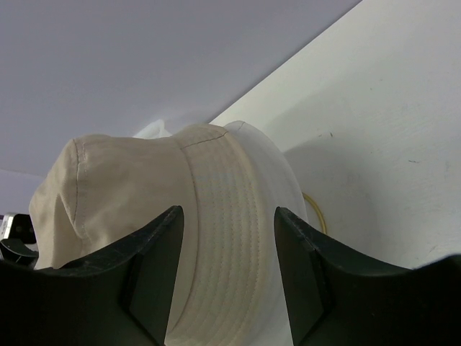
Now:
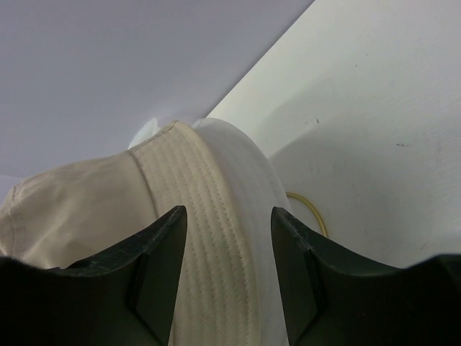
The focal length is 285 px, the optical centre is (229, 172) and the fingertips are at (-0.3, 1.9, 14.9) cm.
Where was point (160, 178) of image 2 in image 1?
[205, 177]
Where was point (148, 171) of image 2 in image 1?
[196, 170]
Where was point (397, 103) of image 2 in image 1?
[410, 125]
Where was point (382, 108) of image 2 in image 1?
[395, 128]
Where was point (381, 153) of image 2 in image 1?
[392, 167]
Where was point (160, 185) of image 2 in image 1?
[205, 183]
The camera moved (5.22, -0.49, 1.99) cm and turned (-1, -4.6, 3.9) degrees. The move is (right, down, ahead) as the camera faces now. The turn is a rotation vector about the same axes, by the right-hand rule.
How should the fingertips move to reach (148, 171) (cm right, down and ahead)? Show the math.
In image 1: (196, 170)
Lens distortion: small
With the camera's turn undone = (196, 170) rotated by (1, 4.6, -3.9) degrees = (219, 167)
Parallax in x = 219 - 148 = 71 px
Pixels from centre = 219 - 229 = -10 px
Depth = (focal length * move right - pixels from centre * move ahead) / parallax = (285 * 5.22 - (-10) * 1.99) / 71 = (1487.7 - (-19.9)) / 71 = 1507.6 / 71 = 21.2 cm
Right of the camera = (x - centre x) * depth / focal length = (148 - 229) * 21.2 / 285 = -6.0 cm
Down from the camera = (y - centre y) * depth / focal length = (171 - 172) * 21.2 / 285 = -0.1 cm
From the fingertips = (right, down, depth) - fingertips = (-6.0, -0.1, 21.2) - (-0.3, 1.9, 14.9) = (-5.7, -2.0, 6.3) cm
Would the fingertips close on that exact spot? no
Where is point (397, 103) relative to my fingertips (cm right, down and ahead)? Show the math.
In image 1: (410, 125)
Lens distortion: small
With the camera's turn undone = (410, 125) rotated by (1, 4.6, -3.9) degrees = (441, 103)
Parallax in x = 441 - 397 = 44 px
Pixels from centre = 441 - 229 = 212 px
Depth = (focal length * move right - pixels from centre * move ahead) / parallax = (285 * 5.22 - 212 * 1.99) / 44 = (1487.7 - 421.88) / 44 = 1065.82 / 44 = 24.2 cm
Right of the camera: about 14.5 cm
Down from the camera: about -5.9 cm
From the fingertips = (right, down, depth) - fingertips = (14.5, -5.9, 24.2) - (-0.3, 1.9, 14.9) = (14.8, -7.8, 9.3) cm
Would the fingertips close on that exact spot? no
